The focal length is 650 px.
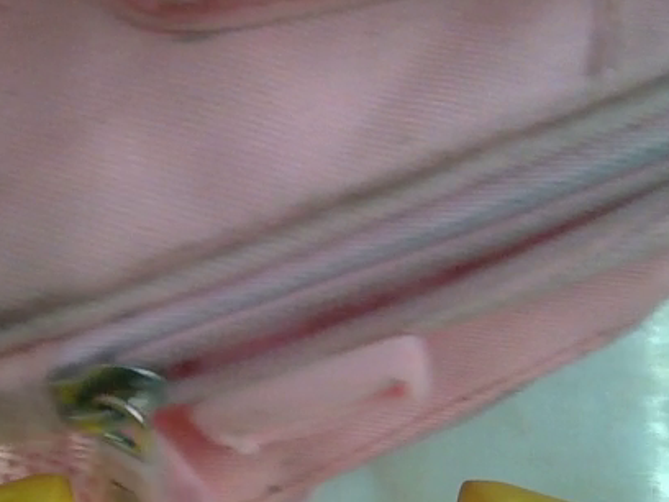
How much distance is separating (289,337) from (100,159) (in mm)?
32

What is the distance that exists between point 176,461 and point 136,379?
0.015m

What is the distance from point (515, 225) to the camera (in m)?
0.084

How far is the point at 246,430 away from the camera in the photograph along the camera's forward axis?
0.083 meters

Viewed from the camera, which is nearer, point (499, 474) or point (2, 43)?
point (2, 43)

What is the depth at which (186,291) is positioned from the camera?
0.076m

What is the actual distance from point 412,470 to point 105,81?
0.107 m

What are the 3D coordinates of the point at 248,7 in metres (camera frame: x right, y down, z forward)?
(-0.011, -0.030, 0.079)

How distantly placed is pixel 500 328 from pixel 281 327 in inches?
1.50

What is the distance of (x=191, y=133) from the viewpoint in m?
0.079

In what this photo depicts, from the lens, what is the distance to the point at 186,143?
0.079 m

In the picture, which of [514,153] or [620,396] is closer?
[514,153]

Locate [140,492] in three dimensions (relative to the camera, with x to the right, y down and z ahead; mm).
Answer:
(-27, 33, 85)

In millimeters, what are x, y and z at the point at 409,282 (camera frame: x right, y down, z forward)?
(9, 4, 83)

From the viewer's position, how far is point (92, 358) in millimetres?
74

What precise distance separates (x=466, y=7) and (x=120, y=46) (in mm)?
44

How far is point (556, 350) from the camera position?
11.1cm

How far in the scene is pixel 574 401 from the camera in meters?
0.151

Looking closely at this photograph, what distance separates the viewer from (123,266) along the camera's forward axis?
7.6 centimetres

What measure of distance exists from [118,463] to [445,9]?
2.80 inches

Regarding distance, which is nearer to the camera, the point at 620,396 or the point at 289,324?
the point at 289,324
